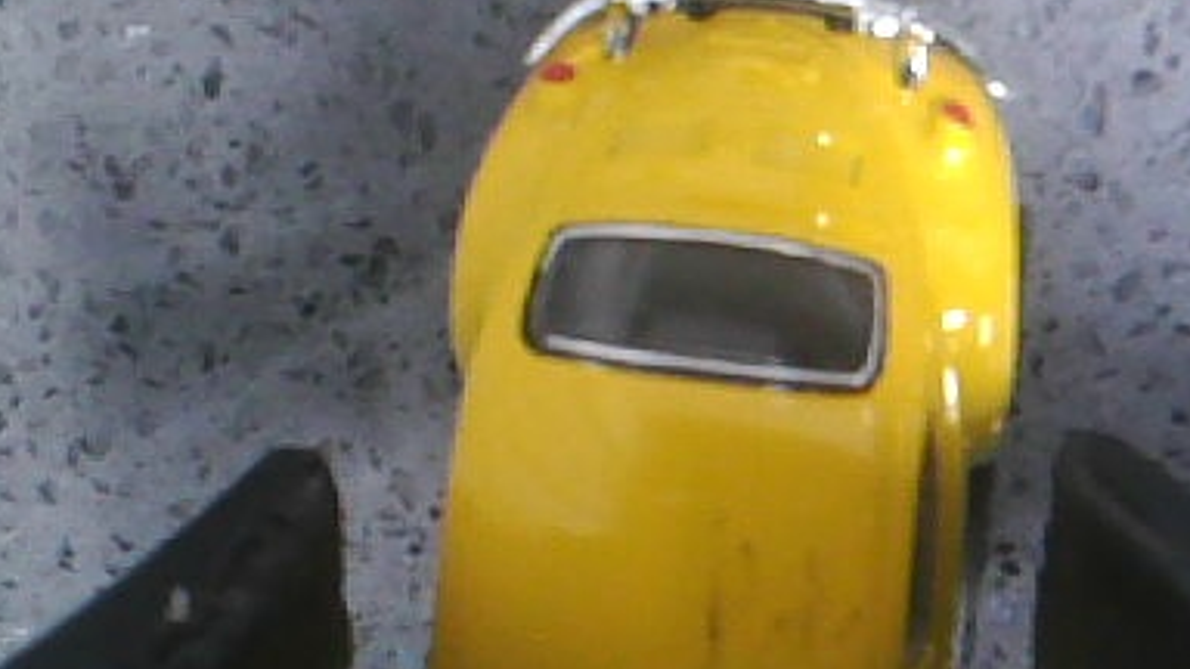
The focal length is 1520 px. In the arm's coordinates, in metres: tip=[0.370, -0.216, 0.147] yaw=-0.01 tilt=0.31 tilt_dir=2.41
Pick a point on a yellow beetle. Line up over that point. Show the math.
Yellow beetle: pixel (732, 317)
Going straight down, the gripper lands at: (672, 626)
Gap right in the image ≈ 0.006 m
Gap up in the image ≈ 0.027 m
Image right, in the arm's axes = (cos(yaw), sin(yaw)) = (cos(-0.01), sin(-0.01)) = (1.000, -0.010)
Image up, in the arm's axes = (-sin(yaw), cos(yaw)) = (0.010, 1.000)
Move = gap right · image right + gap up · image up = 0.006 · (1.000, -0.010) + 0.027 · (0.010, 1.000) = (0.006, 0.027) m
Target = tip + move = (0.370, -0.216) + (0.006, 0.027) = (0.376, -0.189) m
Length of the move = √(0.006² + 0.027²) = 0.028 m
Lined up to begin with (within 0.02 m)? 0.028 ≥ 0.02, so no
